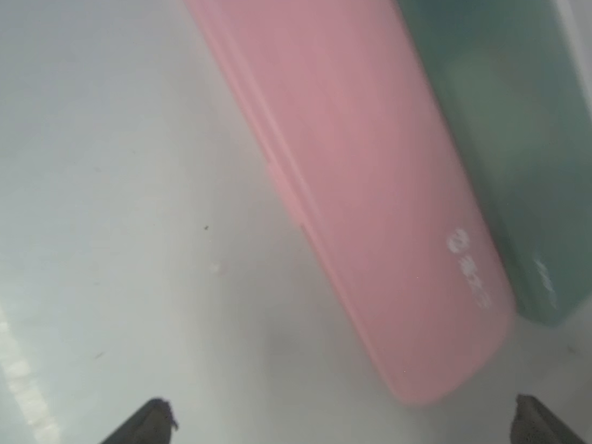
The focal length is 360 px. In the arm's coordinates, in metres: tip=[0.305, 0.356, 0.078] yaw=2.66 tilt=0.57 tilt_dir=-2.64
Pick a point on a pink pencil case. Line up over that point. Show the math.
Pink pencil case: pixel (316, 123)
Going straight down, the gripper lands at: (305, 335)
Gap right in the picture ≈ 0.002 m
Gap up in the picture ≈ 0.074 m
Picture right, in the arm's axes = (cos(yaw), sin(yaw)) = (cos(2.66), sin(2.66)) = (-0.886, 0.463)
Picture up, in the arm's axes = (-sin(yaw), cos(yaw)) = (-0.463, -0.886)
Move = gap right · picture right + gap up · picture up = 0.002 · (-0.886, 0.463) + 0.074 · (-0.463, -0.886) = (-0.036, -0.065) m
Target = tip + move = (0.305, 0.356) + (-0.036, -0.065) = (0.269, 0.291) m
Length of the move = √((-0.036)² + (-0.065)²) = 0.074 m
Lined up already (within 0.02 m)? 0.074 ≥ 0.02, so no
